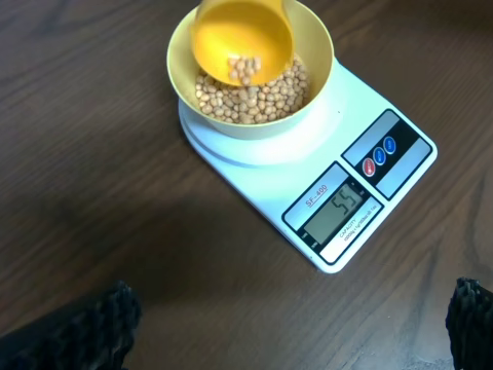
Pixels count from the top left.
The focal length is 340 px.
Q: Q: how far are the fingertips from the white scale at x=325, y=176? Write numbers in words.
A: seven inches
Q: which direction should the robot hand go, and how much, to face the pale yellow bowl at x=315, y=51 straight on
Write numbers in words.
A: one inch to the right / two inches up
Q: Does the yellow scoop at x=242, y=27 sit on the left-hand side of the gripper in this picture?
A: yes
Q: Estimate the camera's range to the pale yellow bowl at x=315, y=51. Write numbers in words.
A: ten inches
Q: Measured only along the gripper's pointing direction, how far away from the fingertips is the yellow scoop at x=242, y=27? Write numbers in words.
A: seven inches
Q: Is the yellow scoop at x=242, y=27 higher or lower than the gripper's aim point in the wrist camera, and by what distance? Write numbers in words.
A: three inches up
